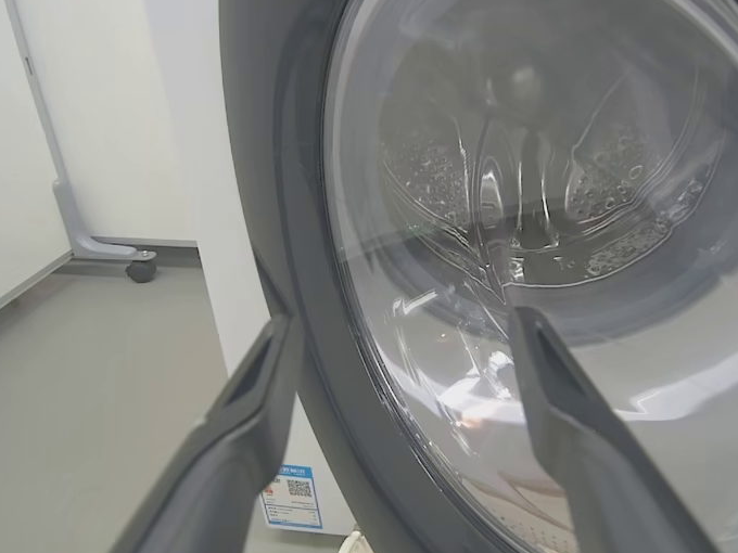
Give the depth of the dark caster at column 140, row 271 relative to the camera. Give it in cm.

116.4 centimetres

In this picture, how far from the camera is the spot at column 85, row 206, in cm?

116.5 centimetres

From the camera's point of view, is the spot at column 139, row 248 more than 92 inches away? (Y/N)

N

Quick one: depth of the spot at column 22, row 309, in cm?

107.8 centimetres

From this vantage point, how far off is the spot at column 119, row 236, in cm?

118.9 centimetres

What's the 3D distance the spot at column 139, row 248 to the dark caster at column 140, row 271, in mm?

62 millimetres

